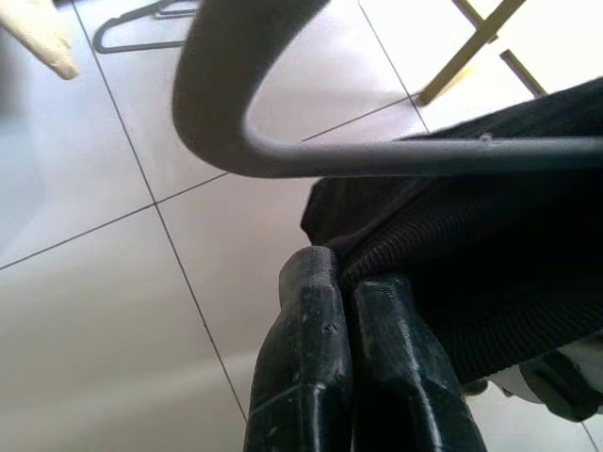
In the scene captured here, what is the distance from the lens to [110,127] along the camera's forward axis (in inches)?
29.24

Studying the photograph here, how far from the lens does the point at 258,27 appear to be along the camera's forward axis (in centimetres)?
6.3

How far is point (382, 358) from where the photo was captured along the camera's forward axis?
0.061m

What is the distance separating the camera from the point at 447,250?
0.294ft

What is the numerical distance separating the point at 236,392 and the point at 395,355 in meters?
0.704

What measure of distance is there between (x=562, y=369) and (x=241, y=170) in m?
0.390

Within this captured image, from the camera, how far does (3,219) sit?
0.704m

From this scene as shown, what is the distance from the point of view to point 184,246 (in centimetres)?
72.2

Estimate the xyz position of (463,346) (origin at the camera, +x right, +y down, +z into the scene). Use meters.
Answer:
(0.037, 0.027, 0.088)

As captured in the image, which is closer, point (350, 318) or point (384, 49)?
point (350, 318)

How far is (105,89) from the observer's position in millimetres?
752

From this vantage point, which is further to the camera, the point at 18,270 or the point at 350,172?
the point at 18,270

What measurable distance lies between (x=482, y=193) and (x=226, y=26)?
6.8 cm

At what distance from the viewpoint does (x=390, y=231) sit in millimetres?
89

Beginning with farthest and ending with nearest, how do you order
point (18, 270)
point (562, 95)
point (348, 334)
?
1. point (18, 270)
2. point (562, 95)
3. point (348, 334)

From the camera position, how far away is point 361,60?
0.802m

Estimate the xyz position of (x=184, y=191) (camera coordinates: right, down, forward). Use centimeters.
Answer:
(-23.1, -7.3, 73.7)

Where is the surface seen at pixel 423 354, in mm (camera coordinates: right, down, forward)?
(20, 20, 61)

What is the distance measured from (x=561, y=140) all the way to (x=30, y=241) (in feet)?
2.745

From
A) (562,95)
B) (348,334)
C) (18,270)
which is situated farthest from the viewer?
(18,270)

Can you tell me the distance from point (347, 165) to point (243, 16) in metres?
0.032

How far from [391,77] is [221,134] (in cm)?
81.8

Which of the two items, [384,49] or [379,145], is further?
[384,49]
